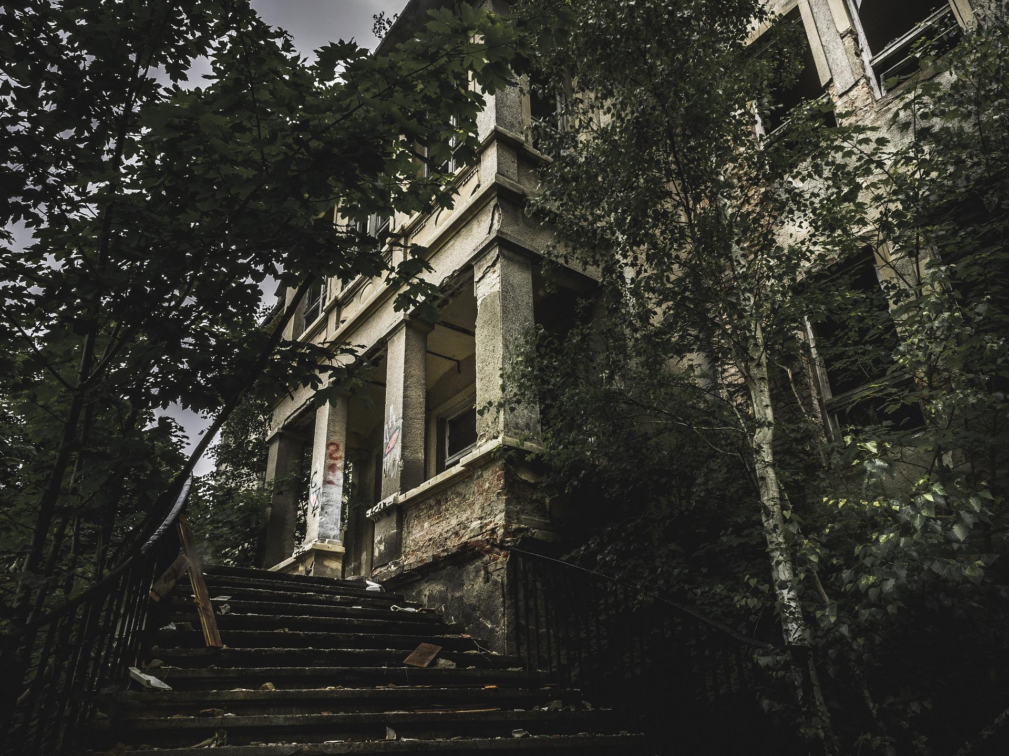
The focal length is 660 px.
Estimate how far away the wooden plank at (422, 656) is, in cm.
539.5
